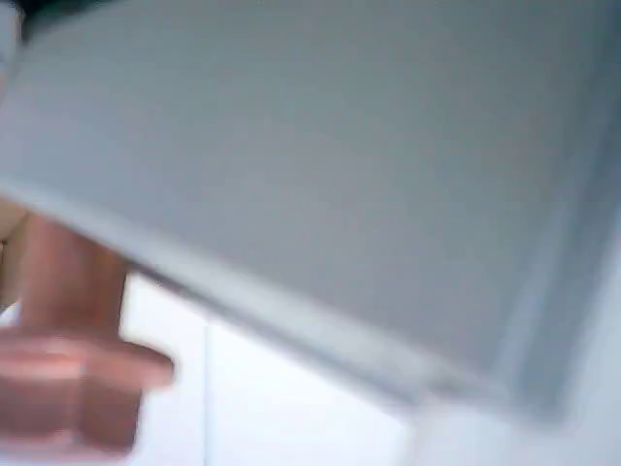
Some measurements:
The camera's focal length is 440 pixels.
What is the depth value of the spot at pixel [192, 431]?
Answer:
11.6 inches.
Distance from the spot at pixel [213, 420] to the spot at pixel [242, 414]?
Answer:
0.8 inches.
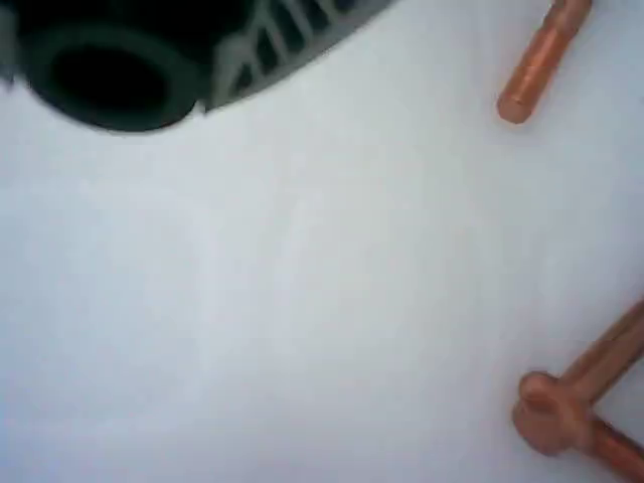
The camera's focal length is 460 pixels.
What is the depth value of the spot at pixel [391, 31]?
Answer:
8.4 inches.
Distance from the spot at pixel [391, 31] to the spot at pixel [327, 70]?
Answer:
1.3 inches.
